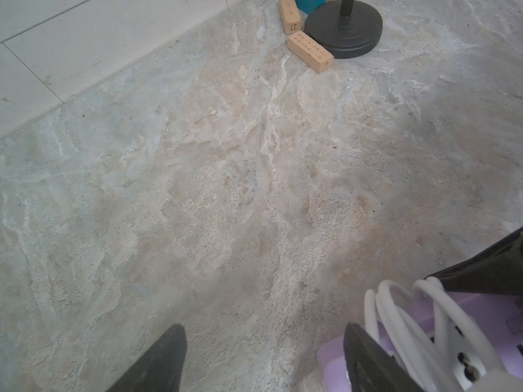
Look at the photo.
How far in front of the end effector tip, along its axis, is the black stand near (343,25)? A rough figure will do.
The black stand near (343,25): 34cm.
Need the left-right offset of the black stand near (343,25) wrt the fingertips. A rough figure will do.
Estimate: 11cm to the right.
